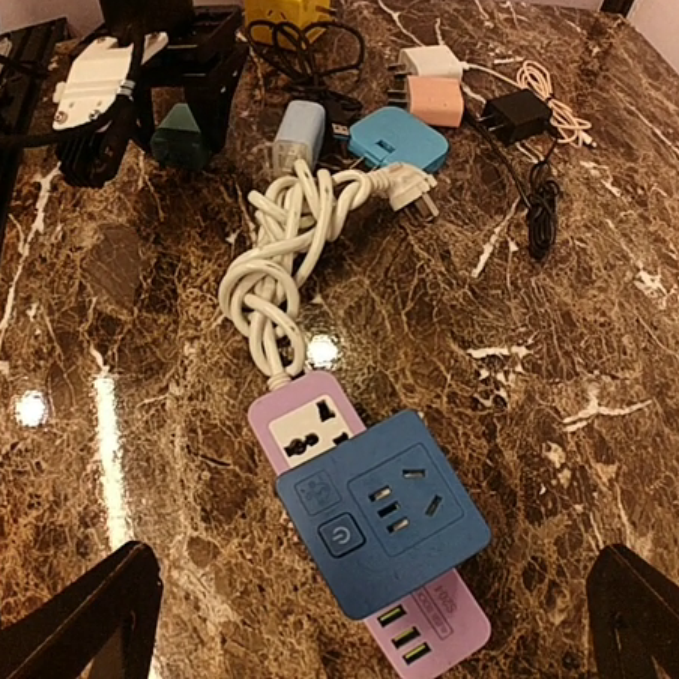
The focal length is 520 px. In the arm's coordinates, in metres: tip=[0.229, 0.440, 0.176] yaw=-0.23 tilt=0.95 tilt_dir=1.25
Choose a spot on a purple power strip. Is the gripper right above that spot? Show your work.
Purple power strip: at (302, 416)
Where the gripper would land: (350, 579)
Error right in the image ≈ -0.019 m
Error up in the image ≈ 0.077 m
Image right, in the arm's axes = (cos(yaw), sin(yaw)) = (cos(-0.23), sin(-0.23)) = (0.974, -0.228)
Image up, in the arm's axes = (-sin(yaw), cos(yaw)) = (0.228, 0.974)
Move = error right · image right + error up · image up = -0.019 · (0.974, -0.228) + 0.077 · (0.228, 0.974) = (-0.001, 0.079) m
Target = tip + move = (0.229, 0.440) + (-0.001, 0.079) = (0.228, 0.519) m
Length of the move = √((-0.001)² + 0.079²) = 0.079 m
Lined up (within 0.02 m)? 0.079 ≥ 0.02, so no
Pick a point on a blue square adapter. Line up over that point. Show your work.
Blue square adapter: at (382, 514)
Where the gripper would land: (350, 579)
Error right in the image ≈ 0.011 m
Error up in the image ≈ 0.023 m
Image right, in the arm's axes = (cos(yaw), sin(yaw)) = (cos(-0.23), sin(-0.23)) = (0.974, -0.228)
Image up, in the arm's axes = (-sin(yaw), cos(yaw)) = (0.228, 0.974)
Move = error right · image right + error up · image up = 0.011 · (0.974, -0.228) + 0.023 · (0.228, 0.974) = (0.016, 0.020) m
Target = tip + move = (0.229, 0.440) + (0.016, 0.020) = (0.245, 0.460) m
Length of the move = √(0.016² + 0.020²) = 0.026 m
Already lined up (within 0.02 m)? 0.026 ≥ 0.02, so no
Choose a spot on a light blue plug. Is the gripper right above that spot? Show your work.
Light blue plug: at (397, 138)
Where the gripper would land: (350, 579)
Error right in the image ≈ 0.034 m
Error up in the image ≈ 0.287 m
Image right, in the arm's axes = (cos(yaw), sin(yaw)) = (cos(-0.23), sin(-0.23)) = (0.974, -0.228)
Image up, in the arm's axes = (-sin(yaw), cos(yaw)) = (0.228, 0.974)
Move = error right · image right + error up · image up = 0.034 · (0.974, -0.228) + 0.287 · (0.228, 0.974) = (0.099, 0.272) m
Target = tip + move = (0.229, 0.440) + (0.099, 0.272) = (0.328, 0.712) m
Length of the move = √(0.099² + 0.272²) = 0.289 m
Lined up (within 0.02 m)? 0.289 ≥ 0.02, so no
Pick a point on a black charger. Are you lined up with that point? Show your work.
Black charger: at (520, 111)
Where the gripper would land: (350, 579)
Error right in the image ≈ 0.134 m
Error up in the image ≈ 0.328 m
Image right, in the arm's axes = (cos(yaw), sin(yaw)) = (cos(-0.23), sin(-0.23)) = (0.974, -0.228)
Image up, in the arm's axes = (-sin(yaw), cos(yaw)) = (0.228, 0.974)
Move = error right · image right + error up · image up = 0.134 · (0.974, -0.228) + 0.328 · (0.228, 0.974) = (0.205, 0.289) m
Target = tip + move = (0.229, 0.440) + (0.205, 0.289) = (0.434, 0.729) m
Length of the move = √(0.205² + 0.289²) = 0.354 m
Lined up (within 0.02 m)? 0.354 ≥ 0.02, so no
